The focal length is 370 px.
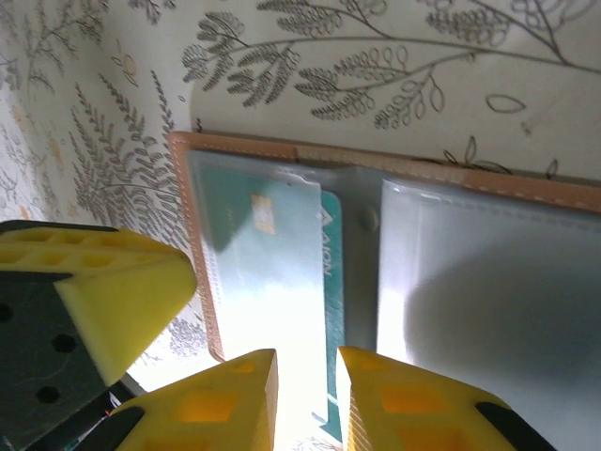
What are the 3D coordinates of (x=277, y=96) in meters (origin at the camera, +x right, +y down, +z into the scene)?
(-0.007, -0.035, 0.099)

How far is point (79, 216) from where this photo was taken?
0.808 feet

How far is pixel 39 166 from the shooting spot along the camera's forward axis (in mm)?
264

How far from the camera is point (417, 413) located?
0.198ft

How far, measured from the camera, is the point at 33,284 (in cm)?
9.4

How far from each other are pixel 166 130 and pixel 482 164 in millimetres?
114

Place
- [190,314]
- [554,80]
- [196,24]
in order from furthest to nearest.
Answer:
[190,314] → [196,24] → [554,80]

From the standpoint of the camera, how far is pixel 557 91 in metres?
0.061

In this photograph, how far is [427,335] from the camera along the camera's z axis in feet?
0.301

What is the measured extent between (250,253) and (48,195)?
0.240 m

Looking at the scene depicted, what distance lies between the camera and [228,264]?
128 millimetres

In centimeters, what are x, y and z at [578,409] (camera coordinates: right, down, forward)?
(5.7, 3.8, 7.5)

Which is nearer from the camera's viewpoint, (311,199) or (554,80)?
(554,80)

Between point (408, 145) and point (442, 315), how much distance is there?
4.1cm

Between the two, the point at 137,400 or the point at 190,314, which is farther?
the point at 190,314

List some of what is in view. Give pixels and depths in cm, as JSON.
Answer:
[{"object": "teal credit card", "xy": [269, 263], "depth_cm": 11.2}]

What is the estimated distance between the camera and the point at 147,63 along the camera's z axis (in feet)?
0.435
